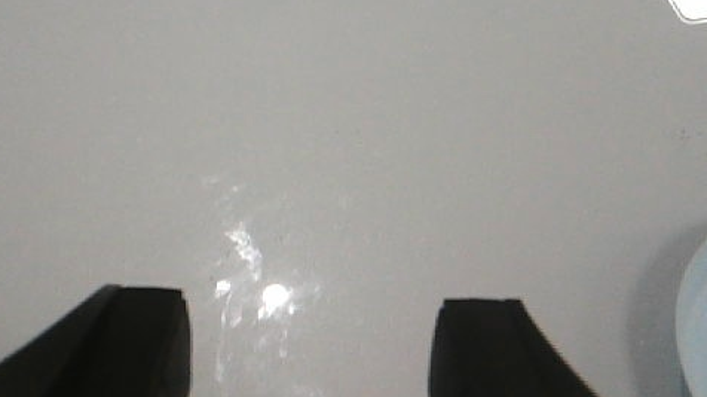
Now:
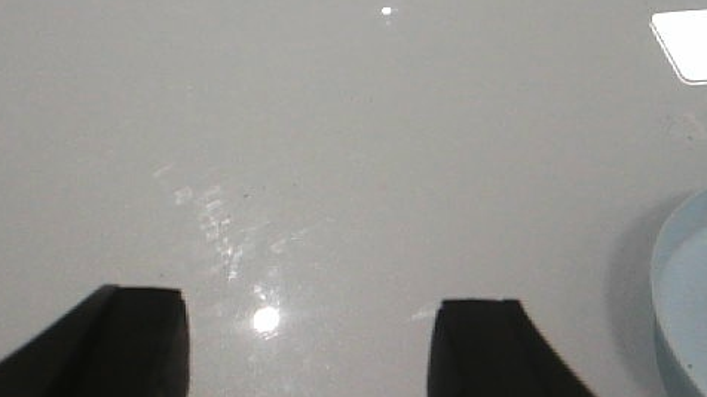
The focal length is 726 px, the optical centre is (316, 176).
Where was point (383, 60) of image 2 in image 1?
[373, 79]
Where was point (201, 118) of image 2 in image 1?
[179, 159]
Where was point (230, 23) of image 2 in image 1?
[206, 44]
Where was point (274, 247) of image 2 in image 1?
[264, 308]
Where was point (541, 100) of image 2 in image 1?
[545, 117]
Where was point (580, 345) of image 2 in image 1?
out of view
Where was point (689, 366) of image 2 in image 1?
out of view
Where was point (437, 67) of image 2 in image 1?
[431, 84]
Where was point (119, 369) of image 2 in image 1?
on the gripper
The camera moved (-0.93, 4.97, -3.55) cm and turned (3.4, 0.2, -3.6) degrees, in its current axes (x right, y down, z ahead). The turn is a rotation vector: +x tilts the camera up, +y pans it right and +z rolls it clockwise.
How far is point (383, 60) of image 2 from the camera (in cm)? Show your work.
Same point in image 1: (373, 79)
Lens distortion: small
With the camera's turn undone = (373, 79) rotated by (-3.4, -0.2, 3.6) degrees = (375, 126)
Parallax in y = 126 - 60 = 66 px
Pixels from centre = 126 - 176 = -50 px
Depth = (focal length · move down - pixels from centre · move ahead) / parallax = (726 · 4.97 - (-50) · (-3.55)) / 66 = (3608.22 - 177.5) / 66 = 3430.72 / 66 = 52.0 cm
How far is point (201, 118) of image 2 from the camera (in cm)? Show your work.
Same point in image 1: (179, 159)
Lens distortion: small
With the camera's turn undone = (179, 159) rotated by (-3.4, -0.2, 3.6) degrees = (176, 193)
Parallax in y = 193 - 118 = 75 px
Pixels from centre = 193 - 176 = 17 px
Depth = (focal length · move down - pixels from centre · move ahead) / parallax = (726 · 4.97 - 17 · (-3.55)) / 75 = (3608.22 - (-60.35)) / 75 = 3668.57 / 75 = 48.9 cm
